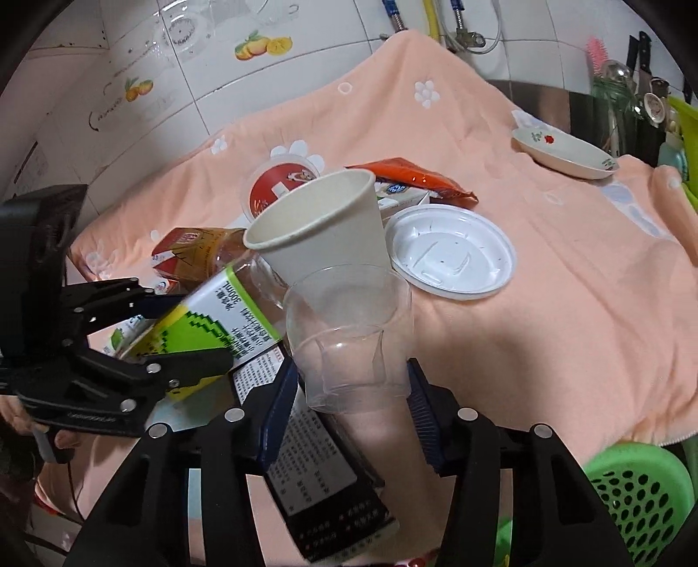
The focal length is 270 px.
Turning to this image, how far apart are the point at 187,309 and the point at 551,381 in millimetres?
202

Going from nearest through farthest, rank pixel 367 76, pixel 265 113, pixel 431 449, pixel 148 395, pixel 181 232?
1. pixel 431 449
2. pixel 148 395
3. pixel 181 232
4. pixel 367 76
5. pixel 265 113

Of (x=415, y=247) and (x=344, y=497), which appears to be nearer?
(x=344, y=497)

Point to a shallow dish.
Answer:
(567,155)

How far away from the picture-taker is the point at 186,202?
0.406m

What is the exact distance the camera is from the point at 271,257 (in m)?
0.123

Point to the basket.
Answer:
[641, 493]

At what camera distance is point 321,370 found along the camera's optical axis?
9.3cm

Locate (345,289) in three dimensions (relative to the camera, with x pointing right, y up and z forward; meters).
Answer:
(-0.001, 0.003, 0.104)

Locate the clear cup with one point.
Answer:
(349, 340)

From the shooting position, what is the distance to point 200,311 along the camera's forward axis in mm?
132

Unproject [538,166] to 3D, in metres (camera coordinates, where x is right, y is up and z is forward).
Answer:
(0.248, 0.169, 0.252)

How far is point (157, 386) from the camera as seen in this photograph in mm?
99

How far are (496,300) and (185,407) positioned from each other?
0.762 feet

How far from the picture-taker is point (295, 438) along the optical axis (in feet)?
0.375

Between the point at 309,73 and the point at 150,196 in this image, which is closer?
the point at 309,73

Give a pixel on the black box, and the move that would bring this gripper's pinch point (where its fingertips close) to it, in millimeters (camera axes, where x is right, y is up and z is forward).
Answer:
(323, 479), offset (-12, -43, -32)

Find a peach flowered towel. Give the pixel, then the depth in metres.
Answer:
(544,269), 0.156 metres

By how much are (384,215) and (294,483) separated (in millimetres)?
183

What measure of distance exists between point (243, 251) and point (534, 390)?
0.692ft

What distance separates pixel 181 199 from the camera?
1.319ft

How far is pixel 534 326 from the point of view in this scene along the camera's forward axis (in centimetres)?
13.3
